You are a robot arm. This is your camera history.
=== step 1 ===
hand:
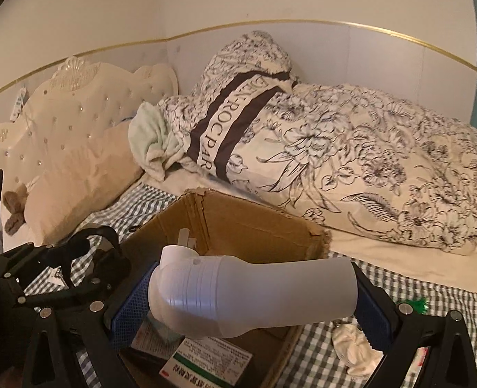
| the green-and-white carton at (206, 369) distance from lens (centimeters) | 16 |
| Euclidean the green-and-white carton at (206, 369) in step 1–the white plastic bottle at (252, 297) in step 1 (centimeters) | 16 |
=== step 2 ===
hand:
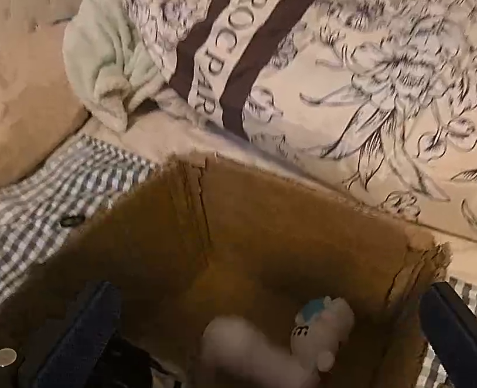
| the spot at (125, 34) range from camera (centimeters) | 61 |
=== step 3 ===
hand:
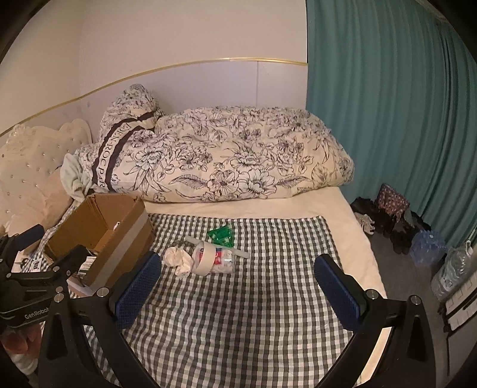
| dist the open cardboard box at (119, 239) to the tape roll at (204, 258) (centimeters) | 19 |
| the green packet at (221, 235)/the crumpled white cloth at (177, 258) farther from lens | green packet |
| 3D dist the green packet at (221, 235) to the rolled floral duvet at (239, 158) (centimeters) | 29 |
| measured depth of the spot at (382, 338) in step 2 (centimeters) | 30 |
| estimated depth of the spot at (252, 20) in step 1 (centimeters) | 94 |
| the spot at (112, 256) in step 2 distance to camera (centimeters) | 27 |
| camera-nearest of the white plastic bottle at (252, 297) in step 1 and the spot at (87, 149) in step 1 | white plastic bottle at (252, 297) in step 1 |
